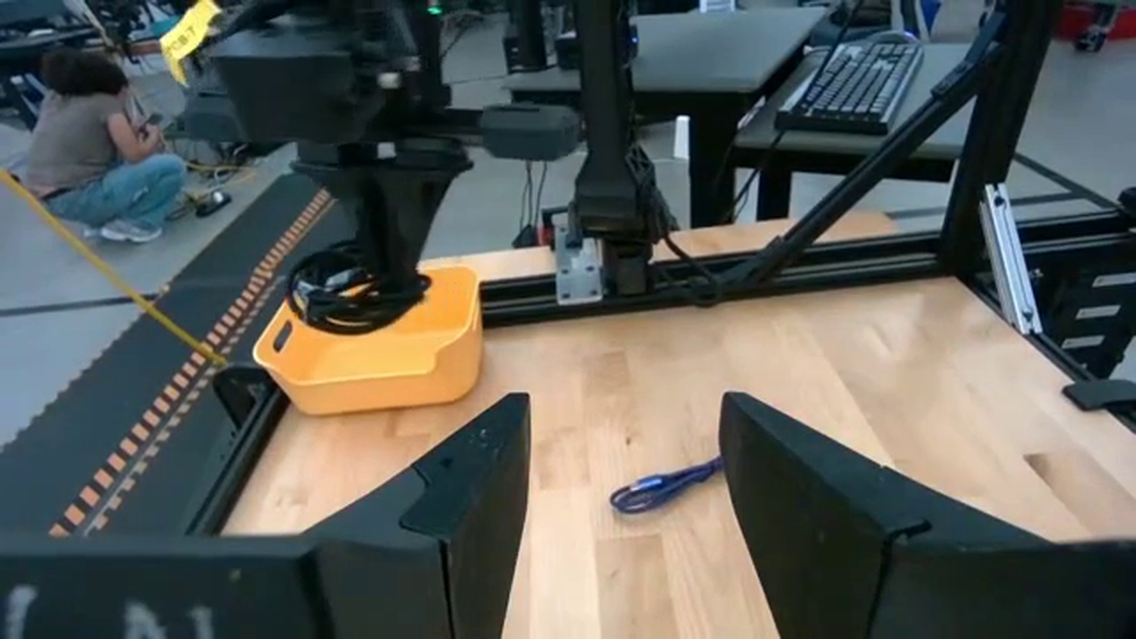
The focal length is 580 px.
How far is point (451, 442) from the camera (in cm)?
8.1
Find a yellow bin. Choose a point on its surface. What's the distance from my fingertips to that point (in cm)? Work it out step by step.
Where the fingertips would meet: at (626, 425), depth: about 11.0 cm
Yellow bin: at (377, 382), depth: about 52.3 cm
Forward = object depth - fingertip depth = 52.3 - 11.0 = 41.3 cm
Right of the fingertips: about -18.8 cm
Down from the fingertips: about 3.3 cm
Straight-line distance = sqrt(forward^2 + right^2 + down^2) = sqrt(41.3^2 + (-18.8)^2 + 3.3^2) = 45.5 cm
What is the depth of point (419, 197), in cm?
27.6
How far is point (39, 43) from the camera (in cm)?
309.7
